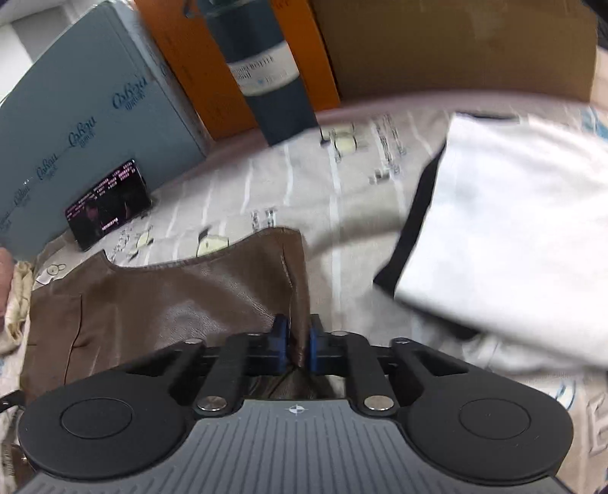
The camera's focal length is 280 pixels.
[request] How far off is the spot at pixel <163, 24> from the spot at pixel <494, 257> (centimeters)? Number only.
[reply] 42.3
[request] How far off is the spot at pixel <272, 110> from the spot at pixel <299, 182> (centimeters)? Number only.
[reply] 9.3
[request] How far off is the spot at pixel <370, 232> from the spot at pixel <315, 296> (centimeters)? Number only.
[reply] 6.2
